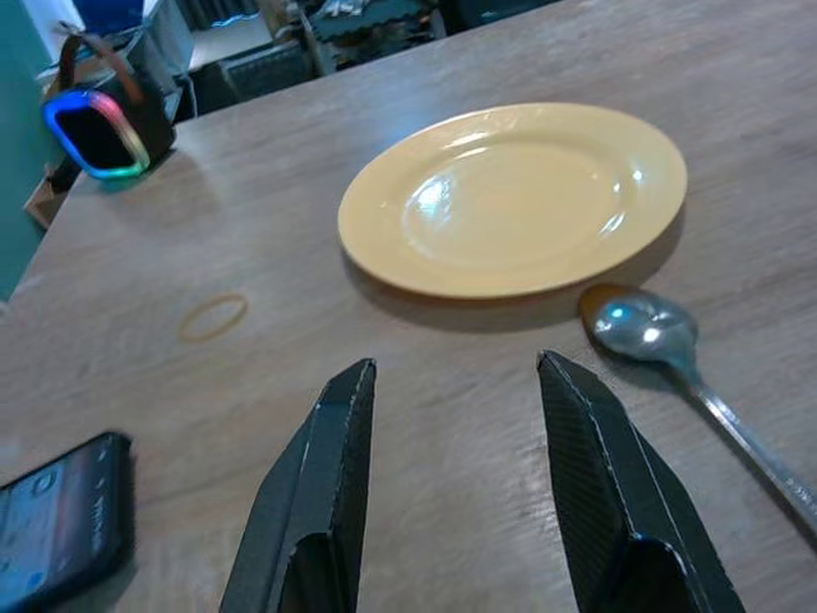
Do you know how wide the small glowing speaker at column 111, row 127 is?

It's about 12.9 cm across.

